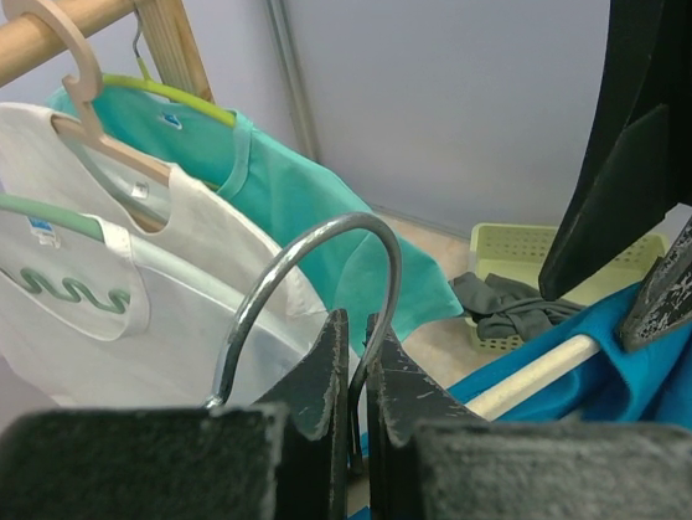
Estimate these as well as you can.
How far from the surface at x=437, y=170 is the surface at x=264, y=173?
21 inches
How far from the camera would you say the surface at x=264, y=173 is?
16 inches
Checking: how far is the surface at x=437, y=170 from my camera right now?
35 inches
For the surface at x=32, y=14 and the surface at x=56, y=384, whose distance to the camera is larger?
the surface at x=56, y=384
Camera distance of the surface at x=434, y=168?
35 inches
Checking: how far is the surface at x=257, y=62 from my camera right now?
34 inches
